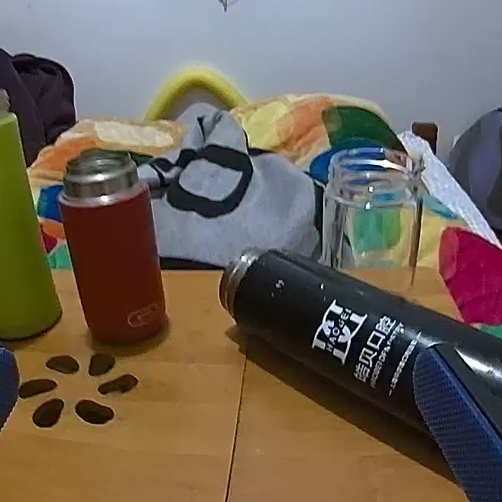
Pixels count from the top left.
(1) Would the red flask at <105, 201> make it through a 90mm-wide passage? Answer yes or no.
Solution: Yes
